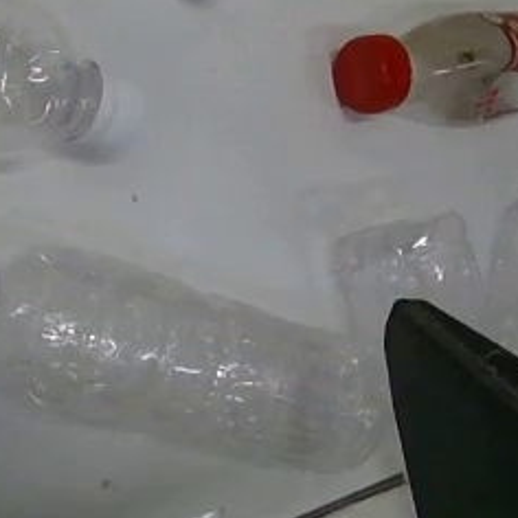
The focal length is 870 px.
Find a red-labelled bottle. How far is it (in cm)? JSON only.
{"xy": [468, 69], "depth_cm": 45.2}
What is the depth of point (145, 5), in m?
0.393
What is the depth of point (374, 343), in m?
0.449
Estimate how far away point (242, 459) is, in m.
0.395
